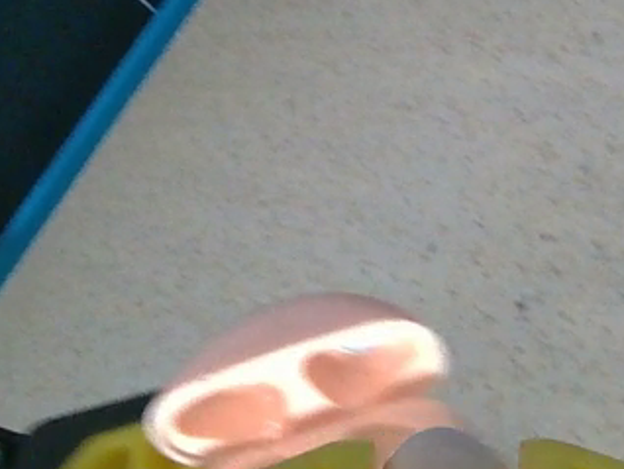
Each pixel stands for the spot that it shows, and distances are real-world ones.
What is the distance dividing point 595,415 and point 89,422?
0.20 m

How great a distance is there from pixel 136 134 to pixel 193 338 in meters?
0.25

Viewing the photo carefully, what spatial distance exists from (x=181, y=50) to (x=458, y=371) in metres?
0.45

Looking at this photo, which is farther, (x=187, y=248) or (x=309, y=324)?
(x=187, y=248)

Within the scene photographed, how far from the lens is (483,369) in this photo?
1.083ft

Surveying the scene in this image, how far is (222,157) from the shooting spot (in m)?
0.55

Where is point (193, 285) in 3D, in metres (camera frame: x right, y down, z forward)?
(-0.072, 0.031, 0.497)

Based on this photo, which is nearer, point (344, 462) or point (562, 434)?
point (344, 462)

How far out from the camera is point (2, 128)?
2.369 feet

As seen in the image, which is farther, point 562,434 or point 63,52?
point 63,52

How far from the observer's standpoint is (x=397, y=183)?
16.73 inches

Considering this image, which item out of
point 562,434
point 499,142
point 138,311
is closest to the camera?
point 562,434

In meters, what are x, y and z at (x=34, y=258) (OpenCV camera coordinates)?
(-0.216, 0.017, 0.649)

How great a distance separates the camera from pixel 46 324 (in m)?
0.58

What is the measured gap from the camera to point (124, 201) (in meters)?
0.61

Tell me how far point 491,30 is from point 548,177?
125mm

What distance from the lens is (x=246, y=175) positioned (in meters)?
0.52

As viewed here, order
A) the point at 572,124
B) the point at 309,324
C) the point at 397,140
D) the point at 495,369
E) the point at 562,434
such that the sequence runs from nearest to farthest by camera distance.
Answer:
the point at 309,324 < the point at 562,434 < the point at 495,369 < the point at 572,124 < the point at 397,140

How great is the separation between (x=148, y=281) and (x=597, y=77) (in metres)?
0.32

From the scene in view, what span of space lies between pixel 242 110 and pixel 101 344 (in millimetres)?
186

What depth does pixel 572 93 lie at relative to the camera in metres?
0.38

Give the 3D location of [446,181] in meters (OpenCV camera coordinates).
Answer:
(0.071, -0.028, 0.401)

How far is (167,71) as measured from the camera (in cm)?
68.3
